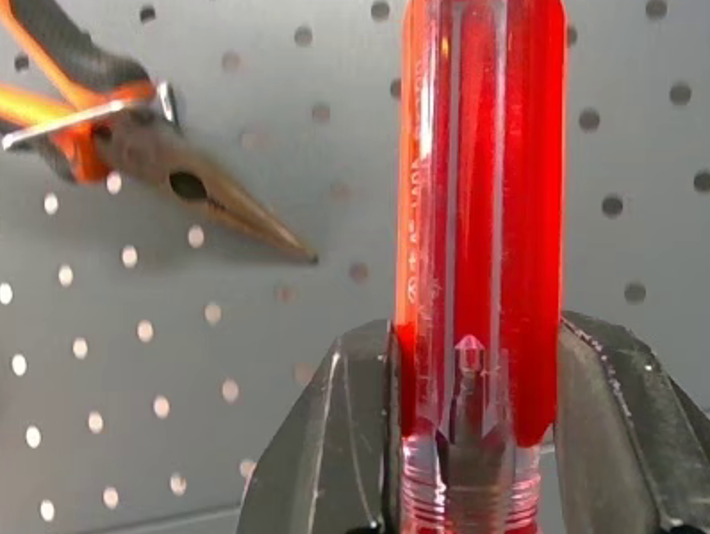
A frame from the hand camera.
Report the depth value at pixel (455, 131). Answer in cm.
10 cm
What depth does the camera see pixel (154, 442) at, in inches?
9 in
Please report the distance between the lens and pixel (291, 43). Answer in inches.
8 in
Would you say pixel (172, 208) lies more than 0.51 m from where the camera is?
no
